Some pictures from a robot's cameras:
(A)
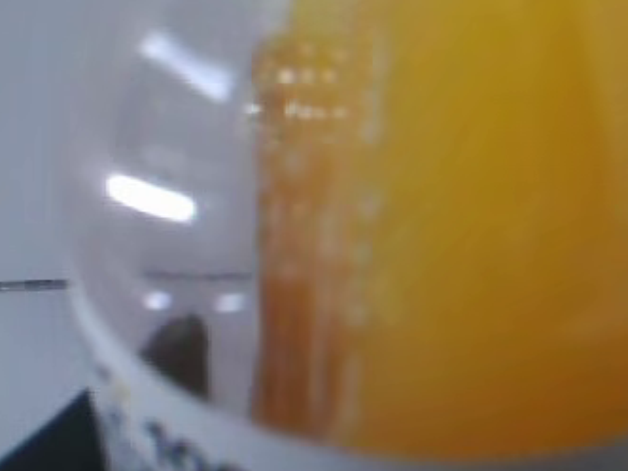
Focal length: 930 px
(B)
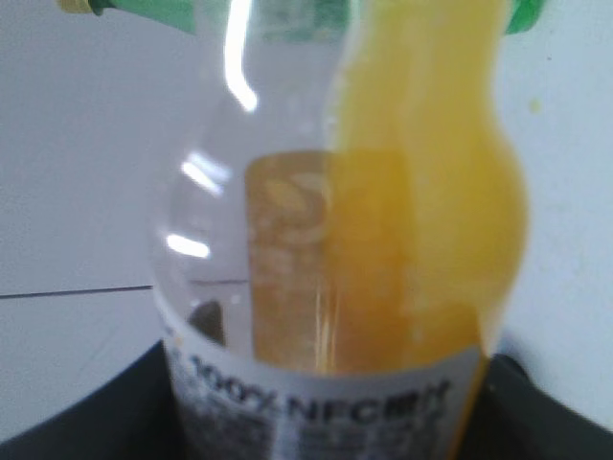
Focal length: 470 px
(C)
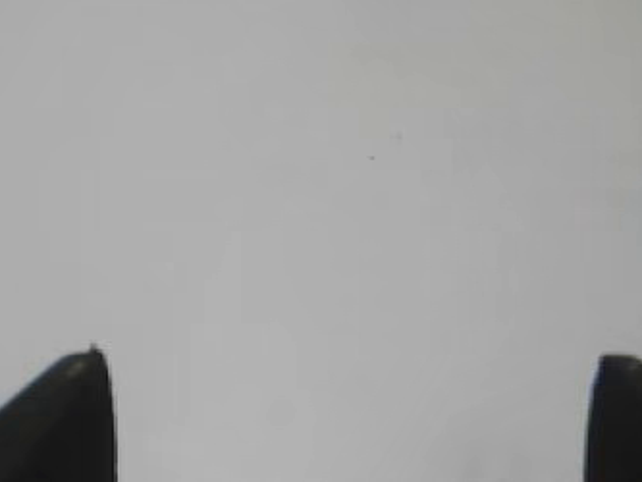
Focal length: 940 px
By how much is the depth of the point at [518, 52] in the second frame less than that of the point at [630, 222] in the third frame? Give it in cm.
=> 15.4 centimeters
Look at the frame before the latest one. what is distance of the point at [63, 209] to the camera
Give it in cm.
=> 40.6 centimeters
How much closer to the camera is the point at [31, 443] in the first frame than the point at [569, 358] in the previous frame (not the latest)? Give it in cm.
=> 12.4 centimeters
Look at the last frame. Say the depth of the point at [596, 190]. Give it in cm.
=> 42.4 centimeters
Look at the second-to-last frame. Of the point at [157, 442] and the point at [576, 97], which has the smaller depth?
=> the point at [157, 442]
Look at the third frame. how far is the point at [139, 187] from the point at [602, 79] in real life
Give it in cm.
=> 23.1 centimeters
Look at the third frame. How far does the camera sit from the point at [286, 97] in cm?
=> 45.6 centimeters
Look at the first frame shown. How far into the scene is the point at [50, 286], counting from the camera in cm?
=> 41.6 centimeters
